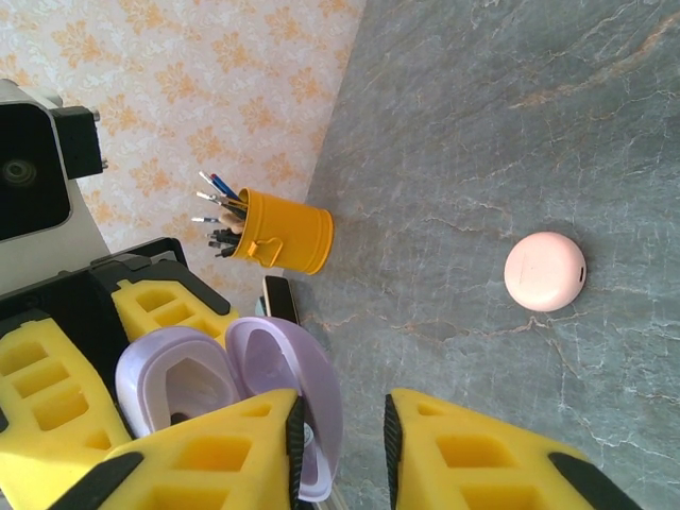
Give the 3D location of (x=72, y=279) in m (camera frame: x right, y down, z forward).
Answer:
(-0.093, 0.010, 0.141)

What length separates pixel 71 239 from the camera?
0.524 feet

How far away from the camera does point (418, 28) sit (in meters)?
0.471

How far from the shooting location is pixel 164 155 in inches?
24.43

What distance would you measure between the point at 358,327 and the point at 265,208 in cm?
18.2

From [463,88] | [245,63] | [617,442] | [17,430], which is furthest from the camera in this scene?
[245,63]

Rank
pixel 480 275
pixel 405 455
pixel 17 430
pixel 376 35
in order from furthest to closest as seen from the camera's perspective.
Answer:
pixel 376 35 > pixel 480 275 > pixel 17 430 > pixel 405 455

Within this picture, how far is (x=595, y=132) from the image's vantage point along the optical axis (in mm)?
259

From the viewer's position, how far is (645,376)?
8.17 inches

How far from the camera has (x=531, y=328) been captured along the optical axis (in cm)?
26.8

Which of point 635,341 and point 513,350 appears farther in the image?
point 513,350

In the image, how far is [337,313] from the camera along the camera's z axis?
489mm

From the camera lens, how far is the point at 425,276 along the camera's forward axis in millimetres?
368

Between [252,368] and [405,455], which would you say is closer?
[405,455]

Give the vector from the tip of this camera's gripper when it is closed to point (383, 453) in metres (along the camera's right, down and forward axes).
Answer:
(0.034, 0.144, 0.273)

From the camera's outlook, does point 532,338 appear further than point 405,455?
Yes

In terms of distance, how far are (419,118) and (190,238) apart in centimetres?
41.8

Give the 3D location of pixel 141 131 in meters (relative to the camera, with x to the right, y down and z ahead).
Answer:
(-0.294, -0.175, 0.599)

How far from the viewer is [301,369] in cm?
8.8

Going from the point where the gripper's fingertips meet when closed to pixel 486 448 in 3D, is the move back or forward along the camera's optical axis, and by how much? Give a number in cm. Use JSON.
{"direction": "back", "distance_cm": 2.4}

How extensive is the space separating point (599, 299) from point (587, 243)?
0.034 metres

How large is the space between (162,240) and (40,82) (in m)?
0.527

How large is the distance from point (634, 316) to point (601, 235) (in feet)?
0.164

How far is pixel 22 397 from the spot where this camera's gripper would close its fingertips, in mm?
77

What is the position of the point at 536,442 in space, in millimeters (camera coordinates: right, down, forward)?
(31, 31, 66)

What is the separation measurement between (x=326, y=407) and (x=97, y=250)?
12.7cm

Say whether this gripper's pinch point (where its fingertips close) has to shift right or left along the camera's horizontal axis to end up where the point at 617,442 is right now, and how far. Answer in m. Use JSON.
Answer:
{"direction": "right", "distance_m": 0.141}
